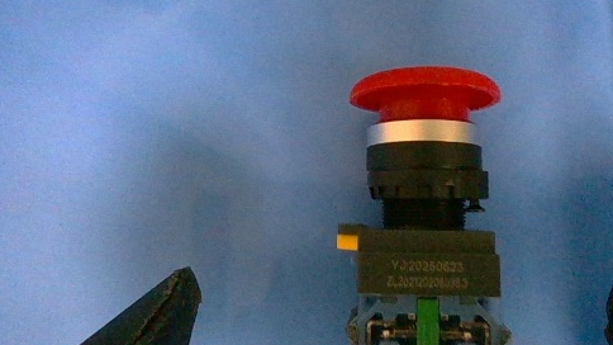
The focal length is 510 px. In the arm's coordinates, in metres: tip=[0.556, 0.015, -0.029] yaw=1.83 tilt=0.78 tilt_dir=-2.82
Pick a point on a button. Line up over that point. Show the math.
Button: at (427, 237)
Spot straight below the gripper: (391, 276)
Offset right in the image ≈ 0.008 m
Offset up in the image ≈ 0.008 m
Image right, in the arm's axes = (cos(yaw), sin(yaw)) = (cos(1.83), sin(1.83)) = (-0.256, 0.967)
Image up, in the arm's axes = (-sin(yaw), cos(yaw)) = (-0.967, -0.256)
Move = offset right × image right + offset up × image up = 0.008 × (-0.256, 0.967) + 0.008 × (-0.967, -0.256) = (-0.010, 0.006) m
Goal = tip + move = (0.556, 0.015) + (-0.010, 0.006) = (0.546, 0.021) m
Length of the move = √((-0.010)² + 0.006²) = 0.012 m
Lined up before the move (within 0.02 m)? 0.012 < 0.02, so yes
